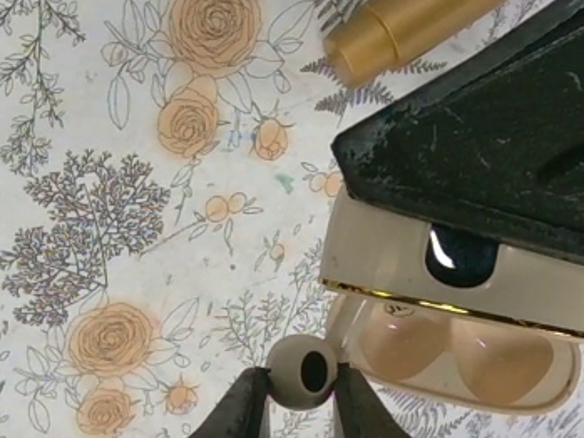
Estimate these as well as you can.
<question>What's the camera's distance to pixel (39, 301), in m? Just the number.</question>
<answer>0.307</answer>
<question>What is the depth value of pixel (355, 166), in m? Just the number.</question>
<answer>0.129</answer>
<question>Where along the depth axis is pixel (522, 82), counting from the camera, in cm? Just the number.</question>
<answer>12.1</answer>
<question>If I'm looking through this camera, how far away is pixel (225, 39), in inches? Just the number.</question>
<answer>11.7</answer>
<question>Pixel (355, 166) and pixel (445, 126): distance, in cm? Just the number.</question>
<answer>1.7</answer>
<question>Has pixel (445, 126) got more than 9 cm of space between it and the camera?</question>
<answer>yep</answer>
